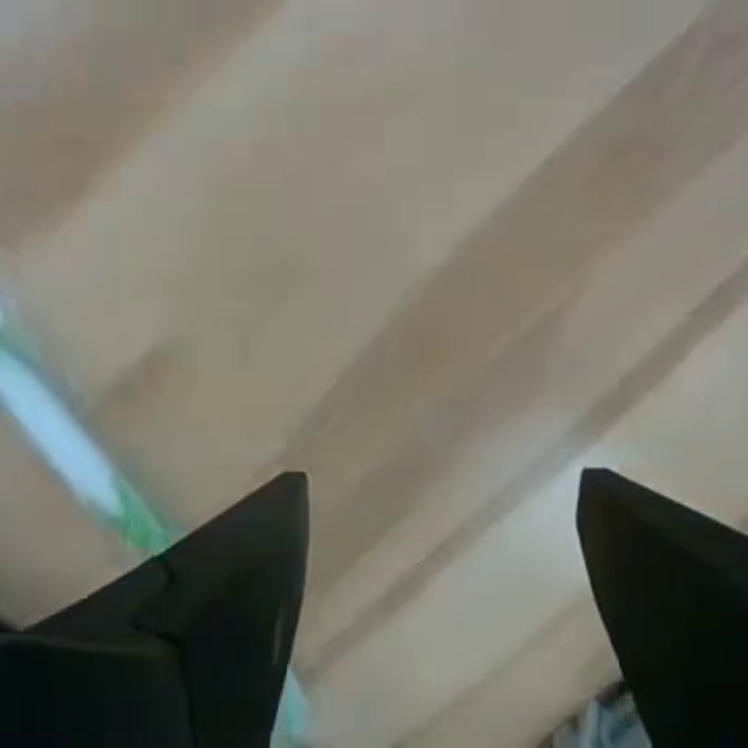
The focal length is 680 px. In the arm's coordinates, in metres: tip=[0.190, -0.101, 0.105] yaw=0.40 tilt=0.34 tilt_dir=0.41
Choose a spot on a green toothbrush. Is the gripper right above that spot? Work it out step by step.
Green toothbrush: pixel (55, 426)
Where the gripper would land: (299, 320)
Error right in the picture: about -0.077 m
Error up in the picture: about -0.027 m
Picture right, in the arm's axes = (cos(yaw), sin(yaw)) = (cos(0.40), sin(0.40)) = (0.921, 0.389)
Picture up, in the arm's axes = (-sin(yaw), cos(yaw)) = (-0.389, 0.921)
Move = error right * picture right + error up * picture up = -0.077 * (0.921, 0.389) + (-0.027) * (-0.389, 0.921) = (-0.060, -0.055) m
Target = tip + move = (0.190, -0.101) + (-0.060, -0.055) = (0.130, -0.156) m
Length of the move = sqrt((-0.060)^2 + (-0.055)^2) = 0.081 m
Lined up (within 0.02 m)? 0.081 >= 0.02, so no
